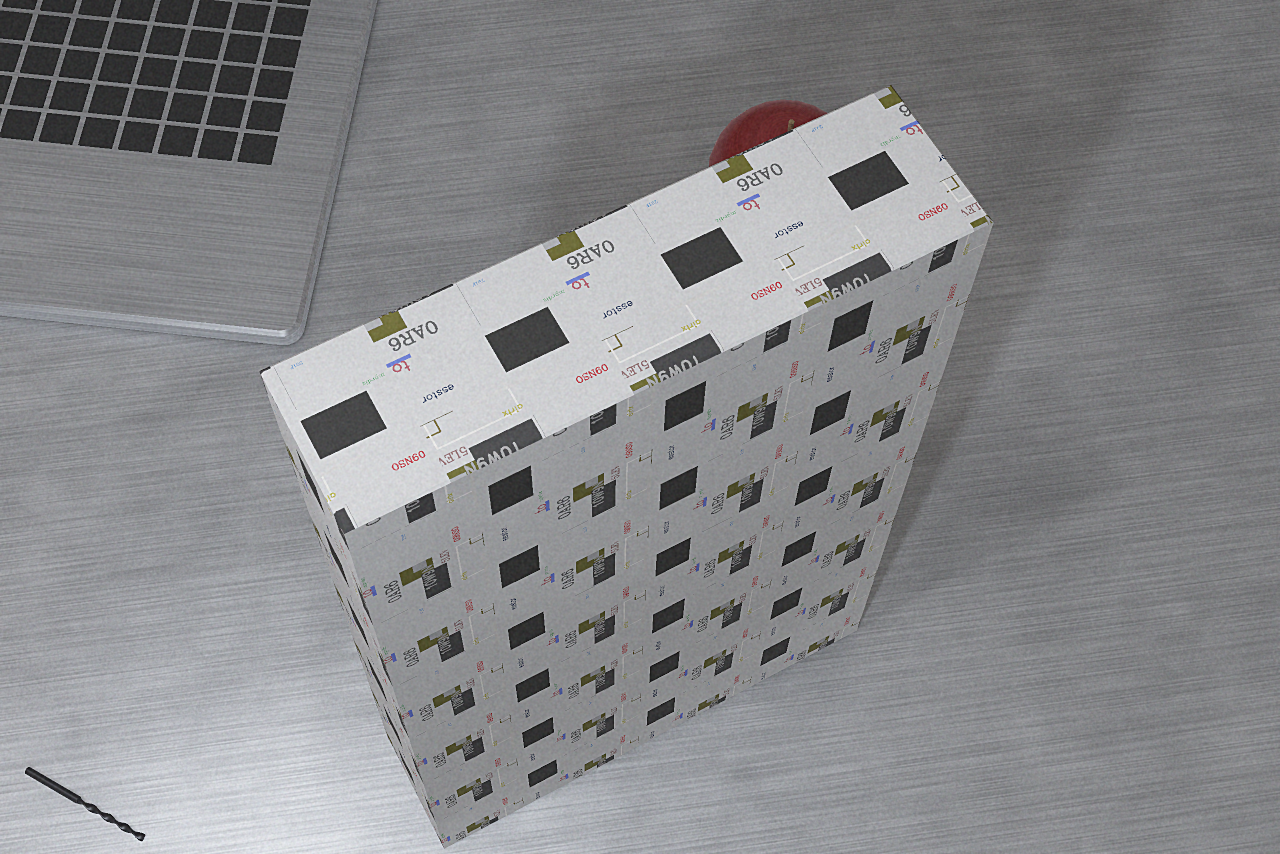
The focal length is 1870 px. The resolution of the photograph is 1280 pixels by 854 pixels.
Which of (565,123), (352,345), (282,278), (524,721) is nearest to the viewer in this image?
(352,345)

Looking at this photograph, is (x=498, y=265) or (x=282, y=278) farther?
(x=282, y=278)

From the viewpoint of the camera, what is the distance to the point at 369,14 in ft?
3.024

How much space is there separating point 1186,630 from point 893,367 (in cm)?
29.9

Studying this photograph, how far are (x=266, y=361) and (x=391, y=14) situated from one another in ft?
0.665

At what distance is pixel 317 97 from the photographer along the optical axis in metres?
0.897

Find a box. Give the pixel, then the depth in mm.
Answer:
[633, 454], 516 mm

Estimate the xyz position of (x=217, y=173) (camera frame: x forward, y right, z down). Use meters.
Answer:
(0.876, -0.198, -0.119)

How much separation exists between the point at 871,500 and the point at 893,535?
0.160 meters

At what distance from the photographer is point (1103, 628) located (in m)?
0.793

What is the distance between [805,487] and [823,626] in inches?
6.41

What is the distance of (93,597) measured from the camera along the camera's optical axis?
0.793 metres

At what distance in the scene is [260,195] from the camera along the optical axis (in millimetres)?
871

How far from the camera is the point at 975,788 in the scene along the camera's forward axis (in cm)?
76.2

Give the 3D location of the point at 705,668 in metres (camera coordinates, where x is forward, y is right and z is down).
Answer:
(0.723, 0.025, 0.093)

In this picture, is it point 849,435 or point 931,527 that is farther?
point 931,527

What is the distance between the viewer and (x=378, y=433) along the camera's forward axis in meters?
0.477

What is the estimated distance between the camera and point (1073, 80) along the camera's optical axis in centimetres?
92.3
